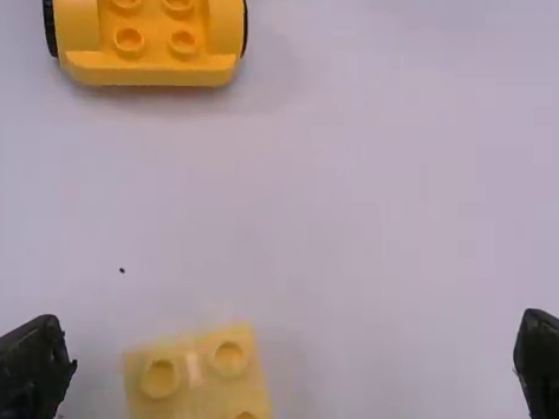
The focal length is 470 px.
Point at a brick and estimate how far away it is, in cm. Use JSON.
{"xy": [202, 390], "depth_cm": 11.0}
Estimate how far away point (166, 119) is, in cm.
15.7
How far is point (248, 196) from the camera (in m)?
0.16
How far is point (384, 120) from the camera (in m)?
0.19
